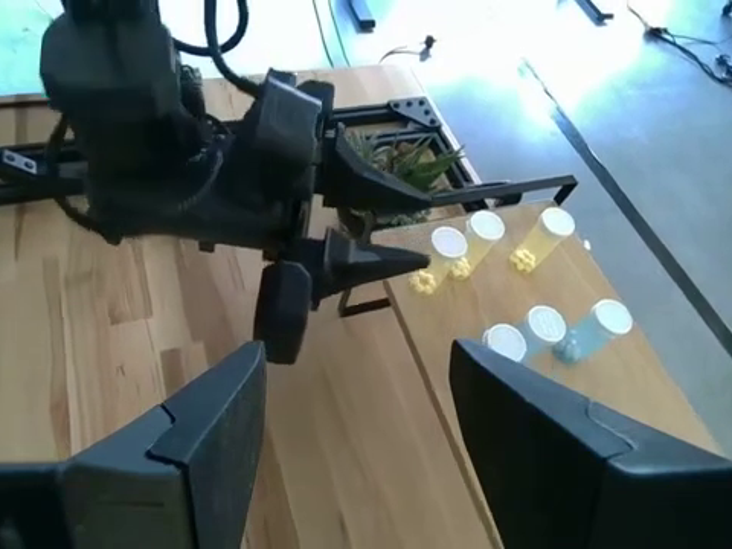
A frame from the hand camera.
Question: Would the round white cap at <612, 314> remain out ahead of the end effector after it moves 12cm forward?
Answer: Yes

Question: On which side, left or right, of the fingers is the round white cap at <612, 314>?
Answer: right

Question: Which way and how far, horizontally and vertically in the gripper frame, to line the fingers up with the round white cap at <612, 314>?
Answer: Right: 18.9cm, then down: 8.9cm

